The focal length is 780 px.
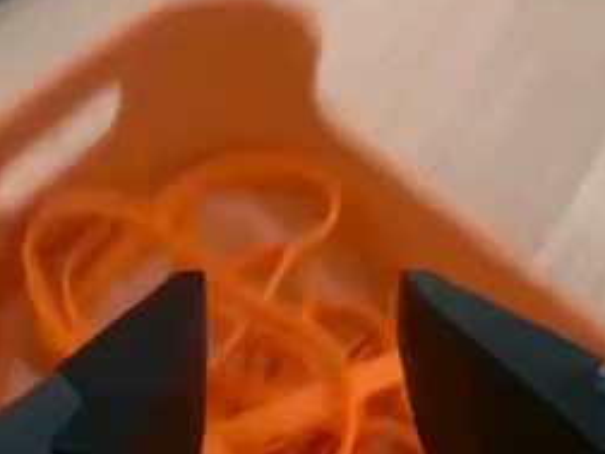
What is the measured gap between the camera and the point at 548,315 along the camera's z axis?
169mm

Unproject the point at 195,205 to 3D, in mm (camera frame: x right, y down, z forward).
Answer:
(-25, -5, 182)

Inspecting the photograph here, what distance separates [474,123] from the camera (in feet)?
0.768

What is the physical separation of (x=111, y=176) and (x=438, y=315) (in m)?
0.090

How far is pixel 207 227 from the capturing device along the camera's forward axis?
0.605 feet

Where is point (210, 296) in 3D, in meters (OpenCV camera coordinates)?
(-0.019, 0.014, 0.160)

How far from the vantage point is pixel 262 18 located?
15.4 cm

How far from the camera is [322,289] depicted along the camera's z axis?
181mm

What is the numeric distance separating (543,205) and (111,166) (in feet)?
0.416

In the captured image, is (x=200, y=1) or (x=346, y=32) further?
(x=346, y=32)

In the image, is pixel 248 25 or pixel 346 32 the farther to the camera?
pixel 346 32

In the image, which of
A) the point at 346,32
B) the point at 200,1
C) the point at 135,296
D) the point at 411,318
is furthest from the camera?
the point at 346,32

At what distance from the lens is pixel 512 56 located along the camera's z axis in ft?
0.830

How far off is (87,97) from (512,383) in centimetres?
9.4

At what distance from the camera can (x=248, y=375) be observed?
15.4 centimetres

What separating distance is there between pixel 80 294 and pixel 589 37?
7.72 inches

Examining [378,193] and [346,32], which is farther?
[346,32]

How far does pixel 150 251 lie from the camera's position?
172 mm

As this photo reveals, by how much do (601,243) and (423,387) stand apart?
0.473 feet

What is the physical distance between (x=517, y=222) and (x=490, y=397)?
14.6cm

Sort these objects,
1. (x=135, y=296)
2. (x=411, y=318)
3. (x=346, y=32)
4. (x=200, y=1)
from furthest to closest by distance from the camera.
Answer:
(x=346, y=32) → (x=135, y=296) → (x=200, y=1) → (x=411, y=318)

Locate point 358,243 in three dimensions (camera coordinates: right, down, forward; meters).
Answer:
(0.013, 0.004, 0.184)

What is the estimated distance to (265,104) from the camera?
17.1 cm
